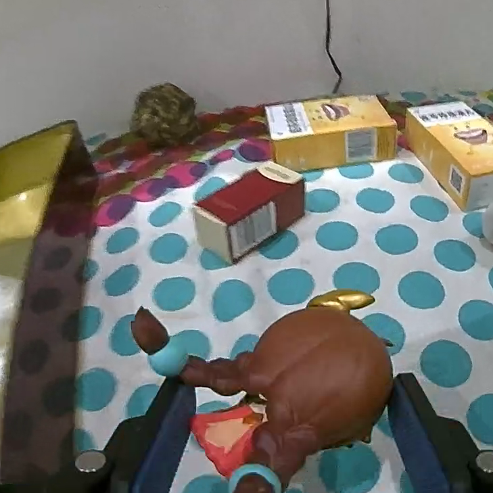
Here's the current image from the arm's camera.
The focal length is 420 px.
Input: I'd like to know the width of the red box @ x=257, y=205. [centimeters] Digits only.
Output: 3.7
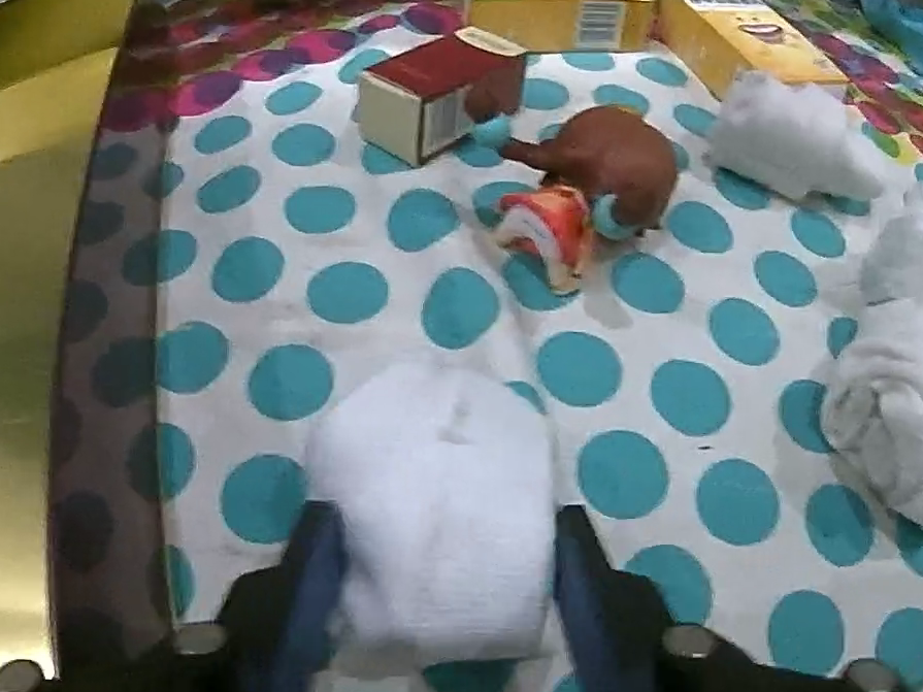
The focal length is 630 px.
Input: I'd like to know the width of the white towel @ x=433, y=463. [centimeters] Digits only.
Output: 3.8
